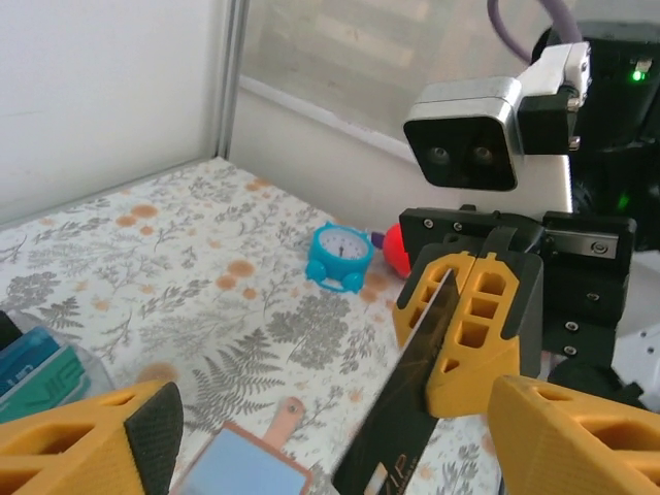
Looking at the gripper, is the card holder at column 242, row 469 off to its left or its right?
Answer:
left
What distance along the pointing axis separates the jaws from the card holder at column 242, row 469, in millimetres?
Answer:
183
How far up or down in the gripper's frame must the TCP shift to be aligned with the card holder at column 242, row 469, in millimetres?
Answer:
down 280
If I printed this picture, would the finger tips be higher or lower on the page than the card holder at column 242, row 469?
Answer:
higher
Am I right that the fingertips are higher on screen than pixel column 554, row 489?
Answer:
yes
